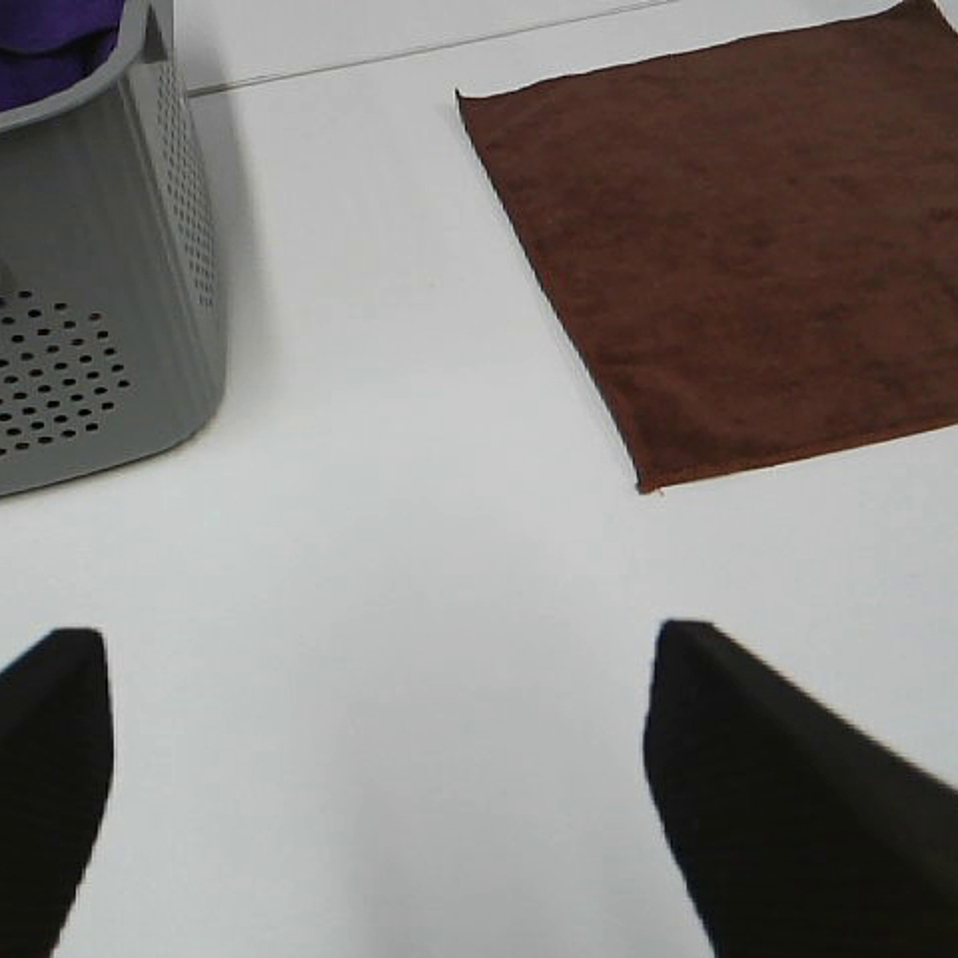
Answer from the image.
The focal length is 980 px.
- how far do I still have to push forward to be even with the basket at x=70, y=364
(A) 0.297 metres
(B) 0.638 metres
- (A) 0.297 metres
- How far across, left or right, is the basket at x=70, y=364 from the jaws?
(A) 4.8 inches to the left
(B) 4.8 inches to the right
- (A) 4.8 inches to the left
